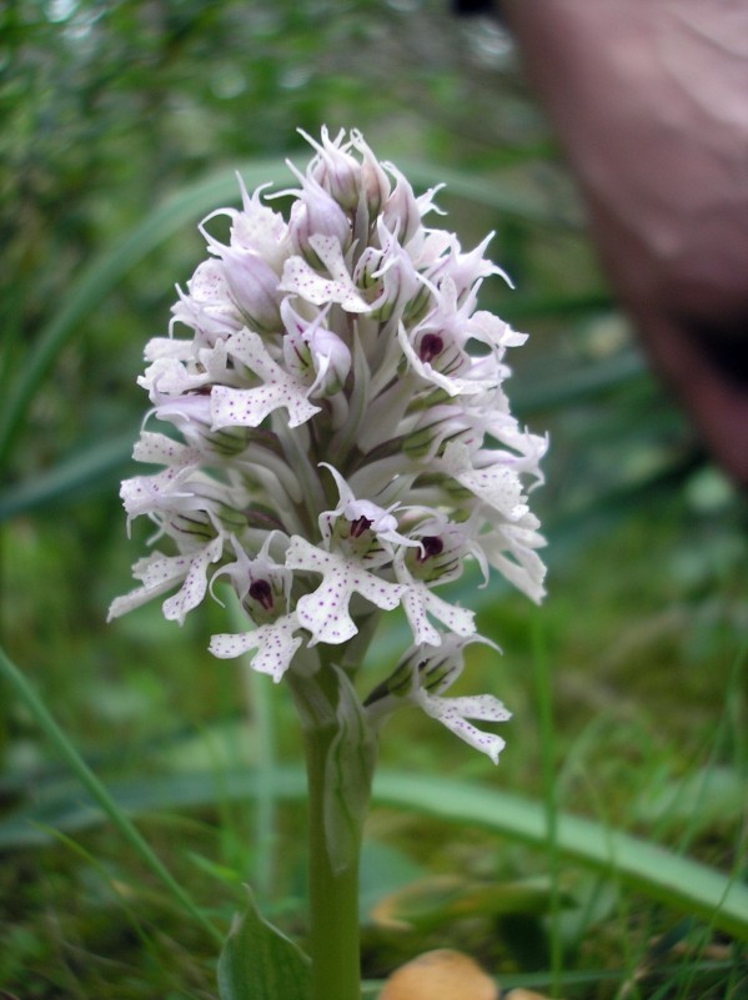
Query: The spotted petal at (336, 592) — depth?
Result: The depth is 4.9 in.
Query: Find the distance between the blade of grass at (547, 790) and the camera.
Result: 5.8 in or so.
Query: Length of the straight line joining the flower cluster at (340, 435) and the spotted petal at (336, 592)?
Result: It's about 0.7 in.
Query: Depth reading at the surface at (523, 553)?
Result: 5.5 in, roughly.
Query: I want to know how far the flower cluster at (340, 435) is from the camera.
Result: The camera is 5.3 in from the flower cluster at (340, 435).
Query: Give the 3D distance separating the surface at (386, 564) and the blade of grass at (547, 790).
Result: roughly 1.2 in
